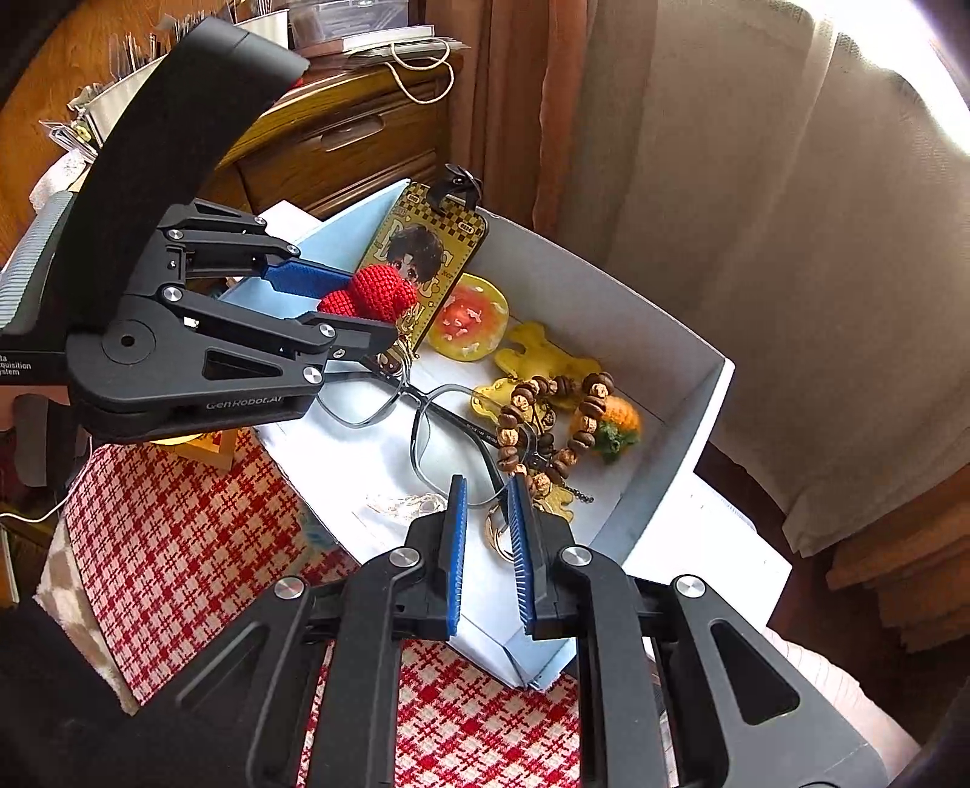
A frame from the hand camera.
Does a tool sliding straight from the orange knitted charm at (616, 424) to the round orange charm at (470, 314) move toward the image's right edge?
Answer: No.
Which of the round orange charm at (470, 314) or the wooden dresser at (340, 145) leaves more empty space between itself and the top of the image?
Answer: The round orange charm.
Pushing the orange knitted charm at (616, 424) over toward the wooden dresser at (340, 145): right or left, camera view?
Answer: Left.
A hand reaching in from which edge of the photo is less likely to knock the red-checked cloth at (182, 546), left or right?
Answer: Right.
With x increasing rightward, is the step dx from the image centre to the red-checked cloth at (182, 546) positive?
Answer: No.
